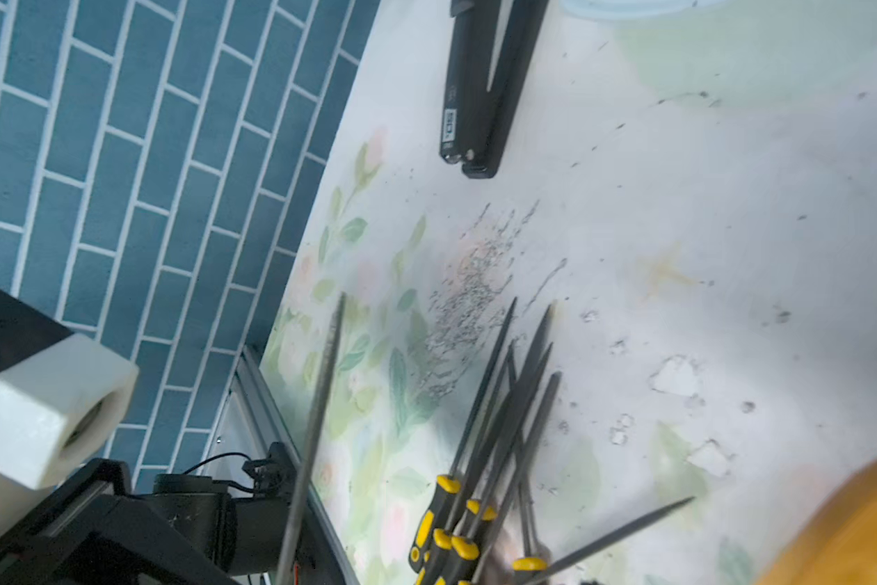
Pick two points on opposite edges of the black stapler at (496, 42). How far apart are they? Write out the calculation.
Actual span ≈ 5.7 cm
Edges: (452, 34), (533, 50)
Span in pixels = √((533 - 452)² + (50 - 34)²) = 83 px
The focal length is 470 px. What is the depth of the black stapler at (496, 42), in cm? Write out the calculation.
Distance = focal length × actual span / span in pixels = 470 × 5.7 / 83 = 32.3 cm
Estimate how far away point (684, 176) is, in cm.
22.4
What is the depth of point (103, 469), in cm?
17.4
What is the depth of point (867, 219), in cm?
17.0
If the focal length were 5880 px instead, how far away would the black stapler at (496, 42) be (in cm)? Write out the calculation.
Distance = focal length × actual span / span in pixels = 5880 × 5.7 / 83 = 403.8 cm
